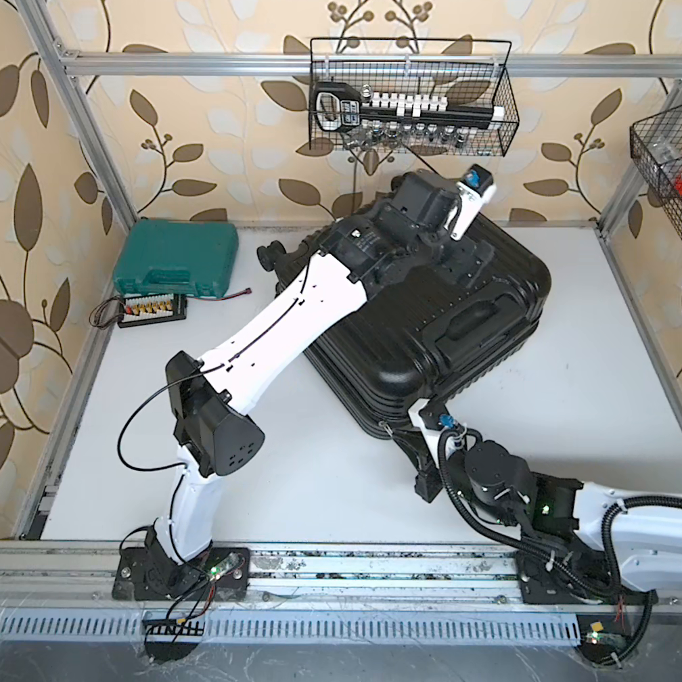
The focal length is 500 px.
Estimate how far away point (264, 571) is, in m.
0.767
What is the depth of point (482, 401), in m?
0.935
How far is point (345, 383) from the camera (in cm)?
83.4
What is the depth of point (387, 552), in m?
0.784
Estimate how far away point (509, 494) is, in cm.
58.6
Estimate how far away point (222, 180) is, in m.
1.175
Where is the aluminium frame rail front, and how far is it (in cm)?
(11, 578), 76.6 cm
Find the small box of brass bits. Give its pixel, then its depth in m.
(145, 308), 1.057 m
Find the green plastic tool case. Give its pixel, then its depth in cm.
(146, 262), 107.8 cm
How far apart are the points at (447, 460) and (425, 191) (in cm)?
39.0
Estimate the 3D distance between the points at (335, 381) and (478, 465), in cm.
31.2
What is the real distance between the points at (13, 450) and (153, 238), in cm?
52.6
